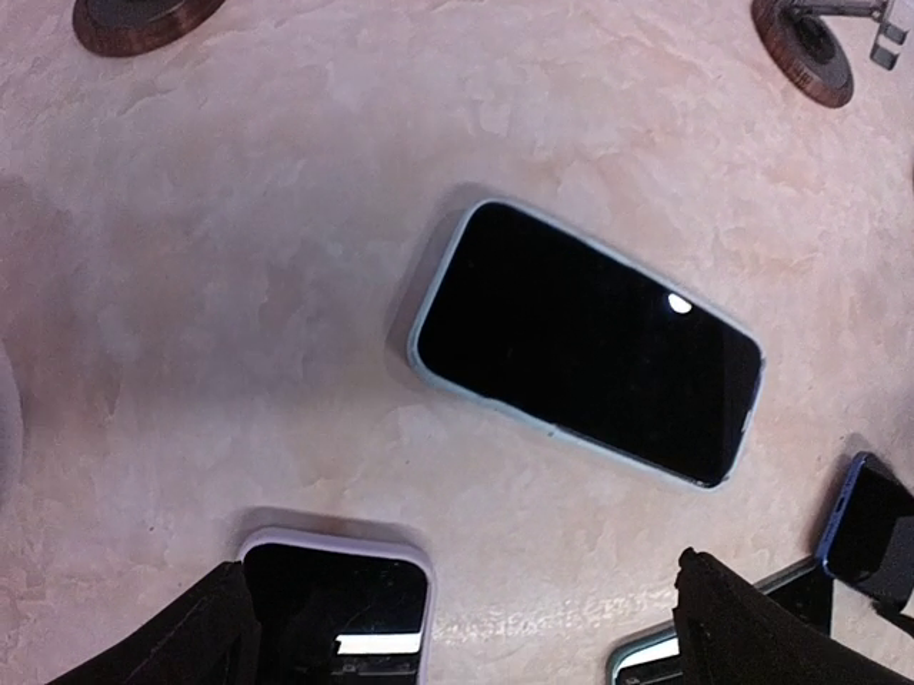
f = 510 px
How far does the phone stand @ (801, 43) sit to either side of the jaws (cm)? Answer: Right 21.9 centimetres.
My hand camera: how far up or down to the phone stand @ (801, 43) from my aim (cm)? Answer: Up 15.8 centimetres.
After going 9 centimetres forward, am I still short of the phone stand @ (801, 43)? Answer: Yes.
